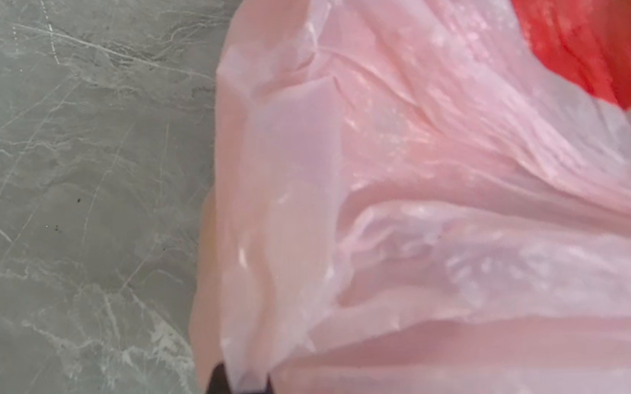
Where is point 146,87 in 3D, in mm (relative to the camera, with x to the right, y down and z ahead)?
(-87, -52, 248)

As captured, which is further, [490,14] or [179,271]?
[179,271]

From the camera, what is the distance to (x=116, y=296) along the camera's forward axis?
0.783 ft

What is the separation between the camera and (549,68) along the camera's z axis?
0.404ft

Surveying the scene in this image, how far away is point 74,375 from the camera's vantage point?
0.236 metres

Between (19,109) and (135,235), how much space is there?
9.1 centimetres

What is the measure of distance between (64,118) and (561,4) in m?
0.224

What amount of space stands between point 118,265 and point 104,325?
2.5 cm

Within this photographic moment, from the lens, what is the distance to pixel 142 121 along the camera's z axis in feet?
0.809

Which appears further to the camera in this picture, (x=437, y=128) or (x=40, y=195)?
(x=40, y=195)

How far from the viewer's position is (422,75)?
0.115 meters

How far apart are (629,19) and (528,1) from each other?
0.072 feet

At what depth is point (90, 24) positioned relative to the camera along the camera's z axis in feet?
0.826

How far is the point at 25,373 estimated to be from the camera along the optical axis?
0.236 metres

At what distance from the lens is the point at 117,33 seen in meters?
0.251

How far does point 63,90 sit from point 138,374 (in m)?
0.135

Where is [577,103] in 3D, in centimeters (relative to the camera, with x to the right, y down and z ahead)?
(5.8, -2.1, 12.3)

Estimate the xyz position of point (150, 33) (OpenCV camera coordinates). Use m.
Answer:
(-0.087, -0.080, 0.251)

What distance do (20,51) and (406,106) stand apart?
9.13 inches

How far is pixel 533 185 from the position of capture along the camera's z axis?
0.391 ft
